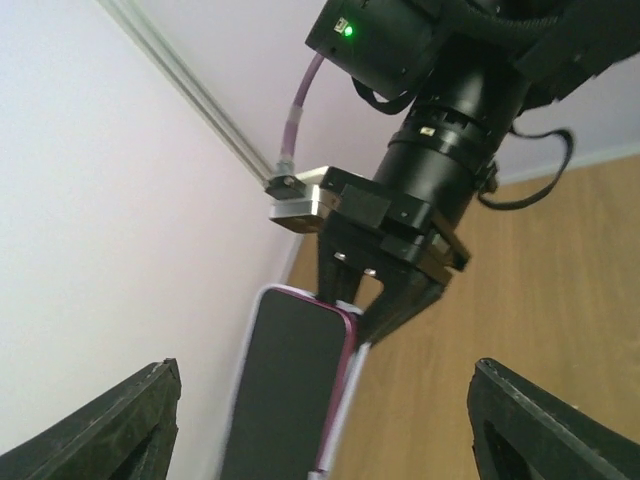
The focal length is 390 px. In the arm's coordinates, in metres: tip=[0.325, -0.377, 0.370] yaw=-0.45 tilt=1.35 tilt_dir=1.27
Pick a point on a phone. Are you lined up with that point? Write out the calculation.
Phone: pixel (301, 349)
Going straight down, the gripper lands: below the picture
Error right in the picture: about -0.067 m
Error up in the picture: about 0.081 m
Picture right, in the arm's axes = (cos(yaw), sin(yaw)) = (cos(-0.45), sin(-0.45)) = (0.900, -0.435)
Picture up, in the arm's axes = (-sin(yaw), cos(yaw)) = (0.435, 0.900)
Move = error right * picture right + error up * picture up = -0.067 * (0.900, -0.435) + 0.081 * (0.435, 0.900) = (-0.025, 0.102) m
Goal = tip + move = (0.325, -0.377) + (-0.025, 0.102) = (0.300, -0.275) m
Distance to move = sqrt((-0.025)^2 + 0.102^2) = 0.105 m
Lined up (within 0.02 m)? 0.105 >= 0.02, so no
